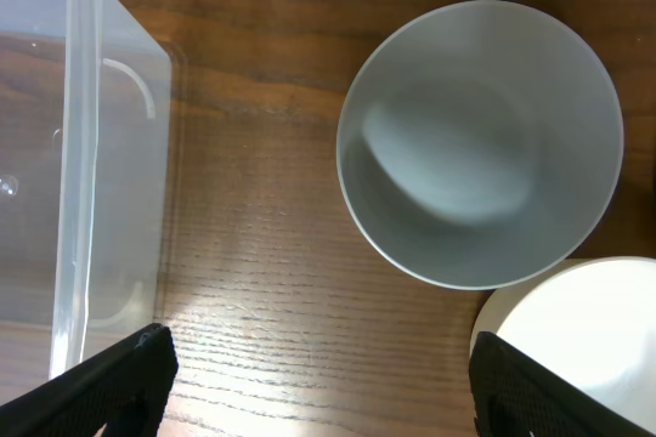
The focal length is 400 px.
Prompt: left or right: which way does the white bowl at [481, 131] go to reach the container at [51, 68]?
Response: Left.

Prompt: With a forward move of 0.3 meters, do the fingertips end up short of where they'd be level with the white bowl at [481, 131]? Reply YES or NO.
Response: NO.

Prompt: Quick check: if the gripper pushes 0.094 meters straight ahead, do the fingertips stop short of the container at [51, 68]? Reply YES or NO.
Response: YES.

